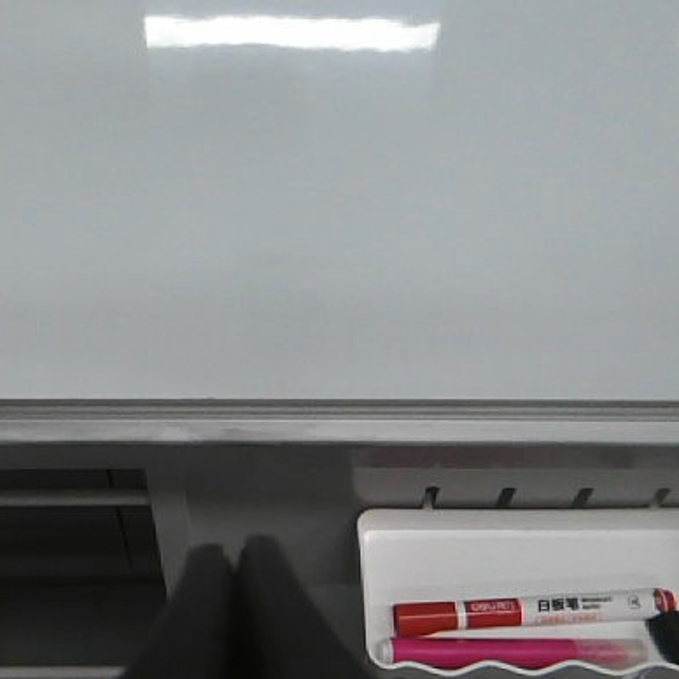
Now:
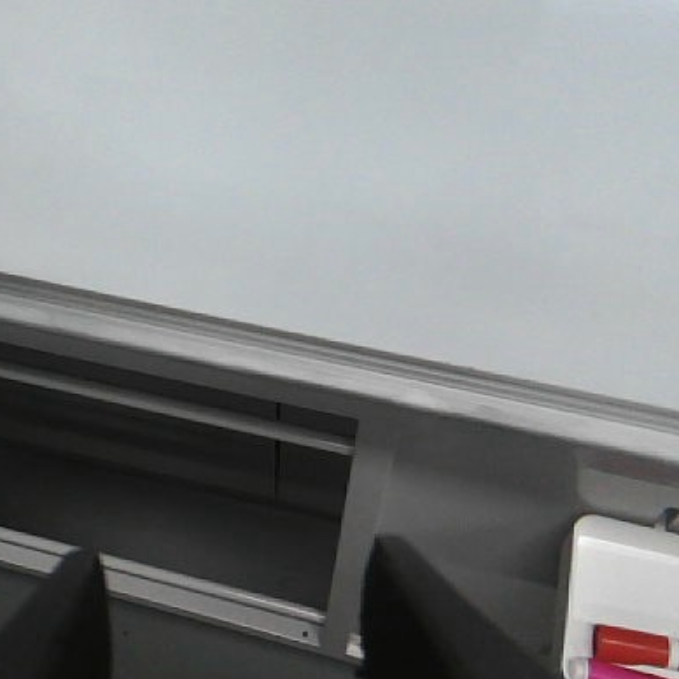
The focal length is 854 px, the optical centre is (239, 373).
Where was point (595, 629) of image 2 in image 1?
[394, 609]
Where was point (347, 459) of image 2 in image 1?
[148, 509]
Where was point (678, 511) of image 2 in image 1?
[437, 489]
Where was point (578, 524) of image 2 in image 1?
[360, 520]
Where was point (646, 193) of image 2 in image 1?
[306, 225]
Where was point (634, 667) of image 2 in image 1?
[431, 635]
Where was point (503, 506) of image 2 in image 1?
[296, 520]
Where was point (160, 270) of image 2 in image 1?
out of view
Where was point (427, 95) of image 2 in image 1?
[111, 172]
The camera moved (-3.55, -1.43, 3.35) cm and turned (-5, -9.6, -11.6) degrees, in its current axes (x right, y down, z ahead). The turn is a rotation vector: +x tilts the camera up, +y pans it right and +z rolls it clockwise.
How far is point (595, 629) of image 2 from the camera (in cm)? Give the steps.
Match in image 1: (394, 609)
Lens distortion: small
With the camera's turn undone = (394, 609) rotated by (5, 9.6, 11.6) degrees = (497, 580)
Parallax in x = 497 - 595 = -98 px
Pixels from centre = 497 - 239 = 258 px
Depth = (focal length * move right - pixels from centre * move ahead) / parallax = (854 * (-3.55) - 258 * 3.35) / (-98) = (-3031.7 - 864.3) / (-98) = -3896 / (-98) = 39.8 cm
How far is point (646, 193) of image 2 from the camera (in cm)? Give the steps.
Match in image 1: (306, 225)
Lens distortion: small
With the camera's turn undone = (306, 225) rotated by (5, 9.6, 11.6) degrees = (493, 174)
Parallax in x = 493 - 646 = -153 px
Pixels from centre = 493 - 239 = 254 px
Depth = (focal length * move right - pixels from centre * move ahead) / parallax = (854 * (-3.55) - 254 * 3.35) / (-153) = (-3031.7 - 850.9) / (-153) = -3882.6 / (-153) = 25.4 cm
